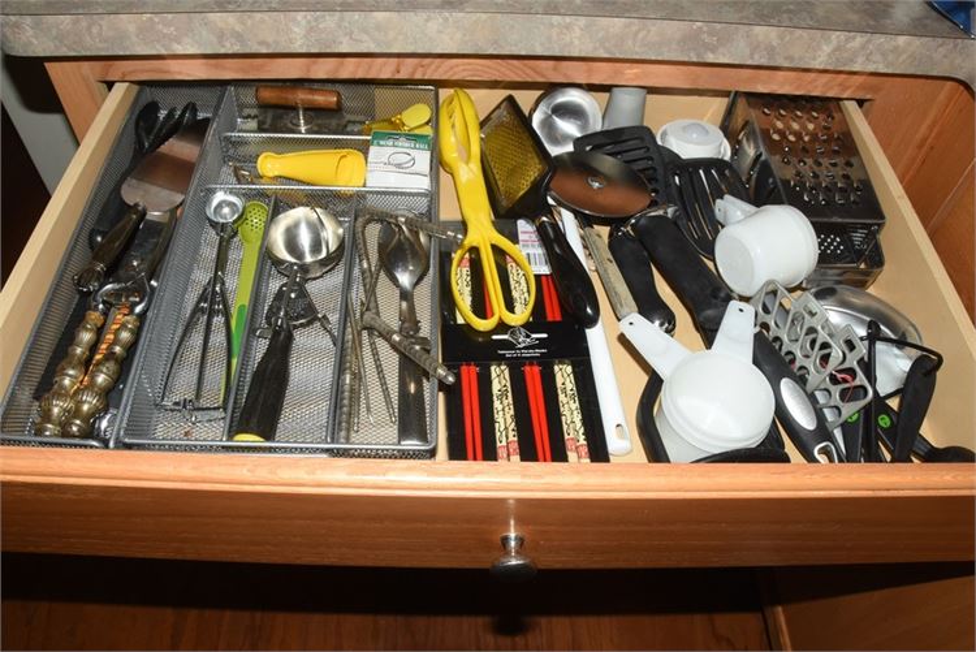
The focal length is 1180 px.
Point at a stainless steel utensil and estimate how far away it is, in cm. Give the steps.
Pixel: (301, 263)
Endpoints: (254, 440), (314, 208)
Apparent size = sqrt((314 - 254)^2 + (440 - 208)^2) = 240 px
Physical size: about 22.3 cm
Depth = focal length * physical size / apparent size = 1180 * 22.3 / 240 = 109.6 cm
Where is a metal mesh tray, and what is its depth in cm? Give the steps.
Pixel: (307, 340)
Endpoints: (234, 449), (307, 134)
Apparent size = sqrt((307 - 234)^2 + (449 - 134)^2) = 323 px
Physical size: about 29.3 cm
Depth = focal length * physical size / apparent size = 1180 * 29.3 / 323 = 107.0 cm
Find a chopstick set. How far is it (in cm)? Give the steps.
Pixel: (517, 376)
Endpoints: (470, 254), (551, 460)
Apparent size = sqrt((551 - 470)^2 + (460 - 254)^2) = 221 px
Physical size: about 19.8 cm
Depth = focal length * physical size / apparent size = 1180 * 19.8 / 221 = 105.7 cm
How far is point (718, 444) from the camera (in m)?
0.978
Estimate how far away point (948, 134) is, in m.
1.150
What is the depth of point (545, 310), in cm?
110.4
